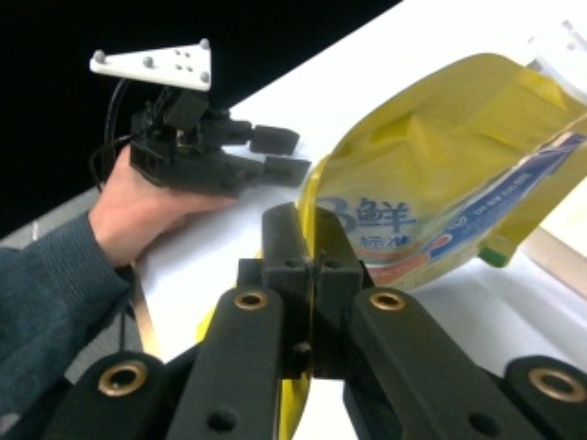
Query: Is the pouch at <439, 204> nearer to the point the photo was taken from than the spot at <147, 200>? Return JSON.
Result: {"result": true}
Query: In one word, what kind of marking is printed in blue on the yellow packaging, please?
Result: Characters
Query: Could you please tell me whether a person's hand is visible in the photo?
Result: Yes, it is
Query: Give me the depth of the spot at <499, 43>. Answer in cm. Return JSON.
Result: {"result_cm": 37.8}
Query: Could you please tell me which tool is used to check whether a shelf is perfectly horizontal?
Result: A spirit level
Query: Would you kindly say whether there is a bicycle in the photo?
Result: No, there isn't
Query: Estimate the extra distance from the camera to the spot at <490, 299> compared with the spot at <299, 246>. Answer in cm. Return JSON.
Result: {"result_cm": 15.5}
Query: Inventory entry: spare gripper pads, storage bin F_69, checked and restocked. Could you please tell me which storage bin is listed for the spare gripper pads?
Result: F_69
